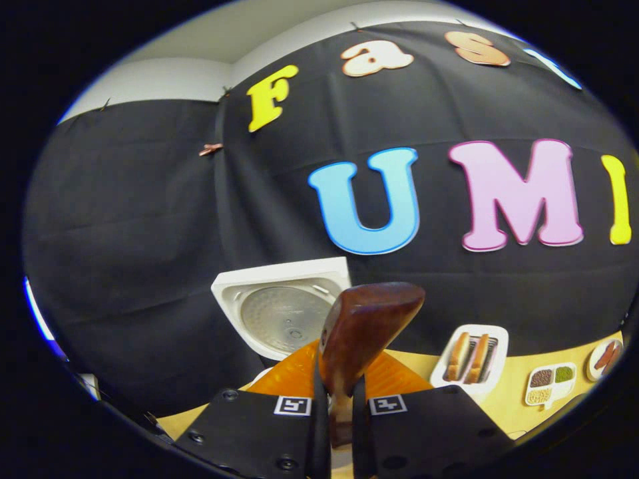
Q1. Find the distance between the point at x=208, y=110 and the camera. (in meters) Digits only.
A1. 0.810

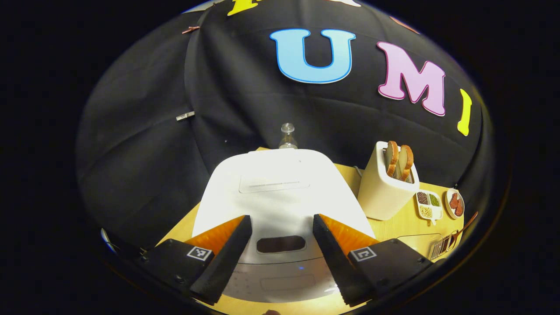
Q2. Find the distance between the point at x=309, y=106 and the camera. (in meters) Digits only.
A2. 0.472

